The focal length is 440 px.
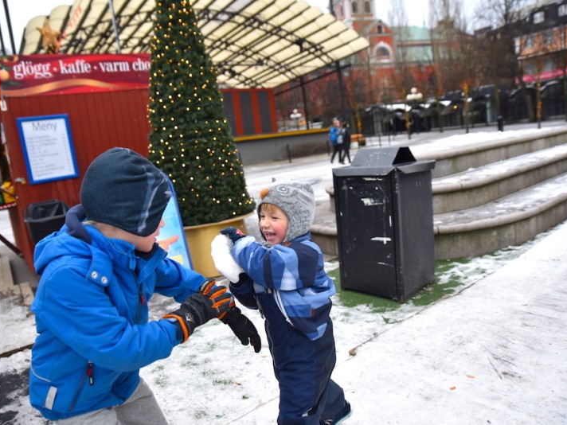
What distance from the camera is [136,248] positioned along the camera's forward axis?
1680mm

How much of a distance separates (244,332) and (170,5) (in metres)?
4.82

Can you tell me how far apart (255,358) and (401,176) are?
81.0 inches

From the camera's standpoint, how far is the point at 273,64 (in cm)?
2812

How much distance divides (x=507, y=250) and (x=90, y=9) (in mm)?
18011

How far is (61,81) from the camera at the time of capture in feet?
21.0

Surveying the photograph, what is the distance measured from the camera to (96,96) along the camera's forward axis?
21.7 ft

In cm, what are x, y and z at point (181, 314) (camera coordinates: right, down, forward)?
(-38, 39, 165)

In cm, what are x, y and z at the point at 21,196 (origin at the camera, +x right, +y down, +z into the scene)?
(-378, -22, 631)

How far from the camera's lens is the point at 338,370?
10.4ft

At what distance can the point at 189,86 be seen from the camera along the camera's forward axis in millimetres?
5482

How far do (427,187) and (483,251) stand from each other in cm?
161

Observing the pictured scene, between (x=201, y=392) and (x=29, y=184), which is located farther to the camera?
(x=29, y=184)

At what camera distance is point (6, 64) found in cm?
599

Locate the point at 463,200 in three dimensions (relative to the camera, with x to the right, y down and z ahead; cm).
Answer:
(254, -16, 623)

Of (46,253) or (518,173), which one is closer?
(46,253)

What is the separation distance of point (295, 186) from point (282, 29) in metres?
22.8

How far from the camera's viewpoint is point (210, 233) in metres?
5.62

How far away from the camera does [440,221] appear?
18.6 ft

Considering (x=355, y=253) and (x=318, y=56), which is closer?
(x=355, y=253)

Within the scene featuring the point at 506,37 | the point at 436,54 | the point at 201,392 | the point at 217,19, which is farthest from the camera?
the point at 436,54

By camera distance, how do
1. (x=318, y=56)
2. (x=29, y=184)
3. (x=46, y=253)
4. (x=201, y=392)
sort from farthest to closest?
(x=318, y=56), (x=29, y=184), (x=201, y=392), (x=46, y=253)

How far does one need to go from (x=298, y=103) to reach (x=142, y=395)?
171ft
